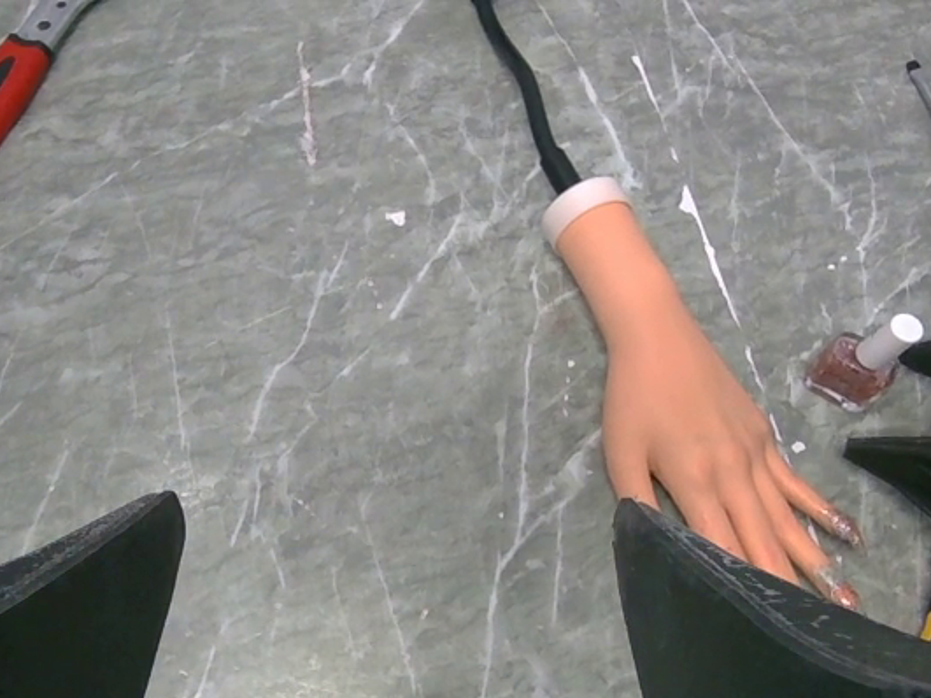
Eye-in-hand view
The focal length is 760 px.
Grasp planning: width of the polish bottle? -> roughly 1.3 inches
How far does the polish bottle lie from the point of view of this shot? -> roughly 15.1 inches
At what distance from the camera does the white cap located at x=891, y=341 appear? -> roughly 14.1 inches
